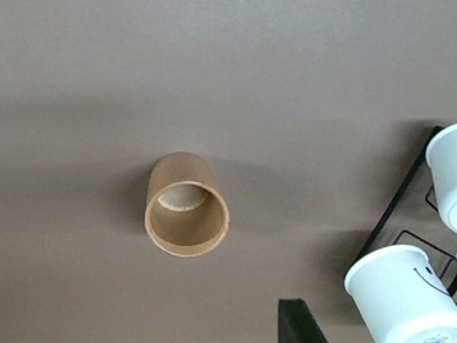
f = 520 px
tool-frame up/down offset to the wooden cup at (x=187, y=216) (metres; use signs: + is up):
-0.102
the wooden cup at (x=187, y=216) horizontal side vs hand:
right
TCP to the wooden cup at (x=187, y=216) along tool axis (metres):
0.422
